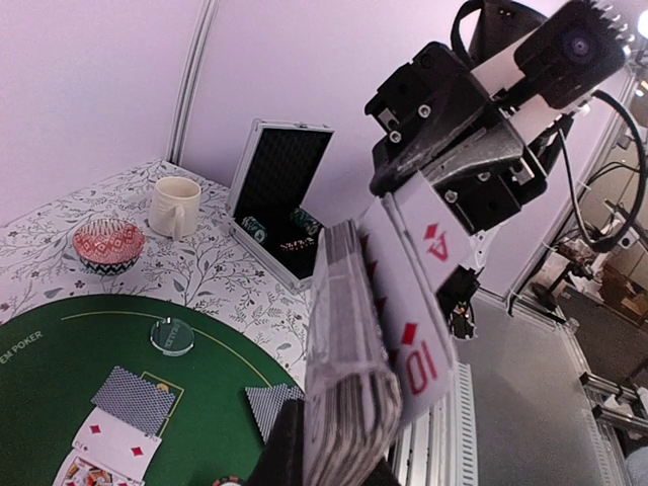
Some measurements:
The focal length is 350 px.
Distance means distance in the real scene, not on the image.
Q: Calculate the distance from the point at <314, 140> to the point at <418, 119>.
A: 560 mm
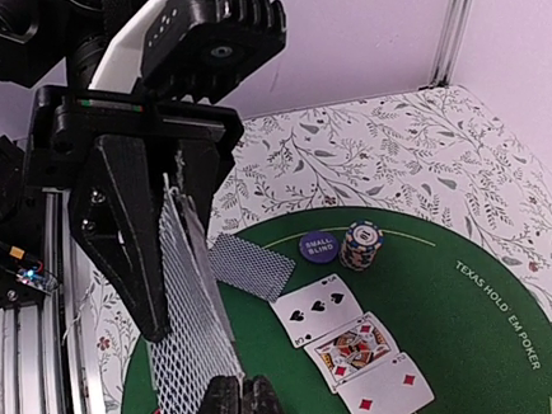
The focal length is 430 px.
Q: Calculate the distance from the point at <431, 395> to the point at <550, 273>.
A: 248 mm
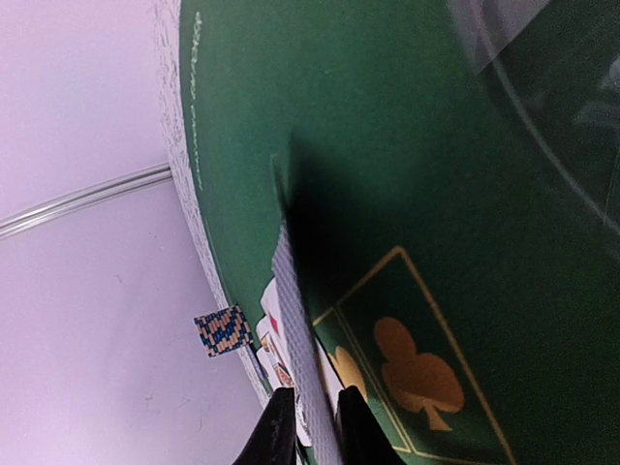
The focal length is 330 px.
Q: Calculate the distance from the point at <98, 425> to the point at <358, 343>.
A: 665 mm
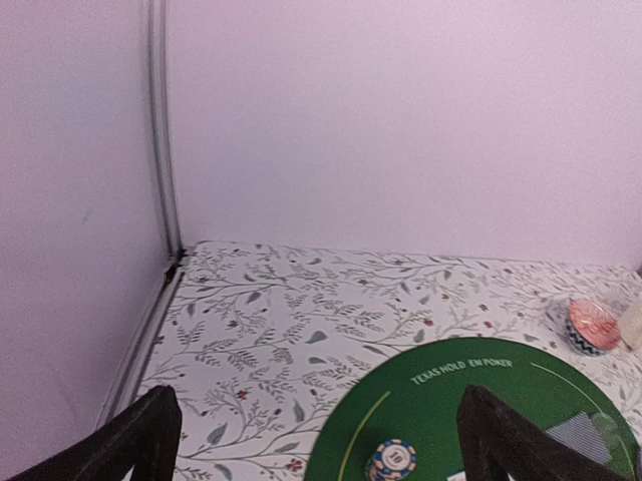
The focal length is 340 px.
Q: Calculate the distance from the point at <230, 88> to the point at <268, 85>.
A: 56 mm
